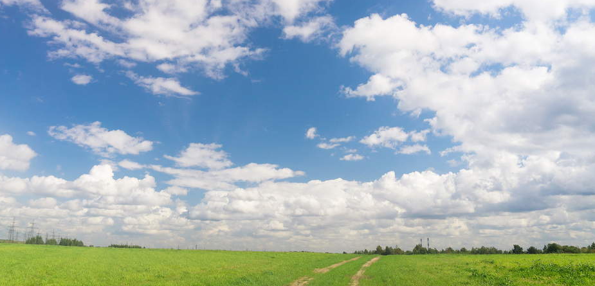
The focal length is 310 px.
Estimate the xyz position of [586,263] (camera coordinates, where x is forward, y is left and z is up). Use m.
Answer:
(29.79, -26.51, -11.30)

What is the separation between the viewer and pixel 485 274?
29.0 metres

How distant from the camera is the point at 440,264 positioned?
51393 millimetres

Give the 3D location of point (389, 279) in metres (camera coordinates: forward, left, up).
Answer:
(30.67, -8.95, -13.67)

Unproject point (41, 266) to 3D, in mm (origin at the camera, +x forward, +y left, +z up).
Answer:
(36997, 32758, -16059)

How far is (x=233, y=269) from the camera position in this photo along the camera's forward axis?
41.2 meters

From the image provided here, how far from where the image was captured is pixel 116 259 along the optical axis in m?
56.7

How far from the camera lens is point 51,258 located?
49.7 metres

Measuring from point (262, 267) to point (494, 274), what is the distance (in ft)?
93.6

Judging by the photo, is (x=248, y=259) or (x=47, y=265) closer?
(x=47, y=265)

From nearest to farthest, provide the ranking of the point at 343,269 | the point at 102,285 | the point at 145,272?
the point at 102,285 → the point at 145,272 → the point at 343,269

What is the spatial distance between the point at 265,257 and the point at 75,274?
2050 inches

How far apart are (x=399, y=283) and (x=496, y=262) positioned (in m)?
25.3

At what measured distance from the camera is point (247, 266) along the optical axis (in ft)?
155

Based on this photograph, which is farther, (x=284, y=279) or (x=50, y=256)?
(x=50, y=256)

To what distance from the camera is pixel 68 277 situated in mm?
28144

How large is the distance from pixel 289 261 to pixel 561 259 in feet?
136

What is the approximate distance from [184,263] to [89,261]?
14853 mm

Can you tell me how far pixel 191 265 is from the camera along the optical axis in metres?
48.0

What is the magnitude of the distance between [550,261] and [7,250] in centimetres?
9588

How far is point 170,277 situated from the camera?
3196 centimetres

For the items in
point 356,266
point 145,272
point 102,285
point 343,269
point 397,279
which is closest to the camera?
point 102,285

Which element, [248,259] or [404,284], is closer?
[404,284]
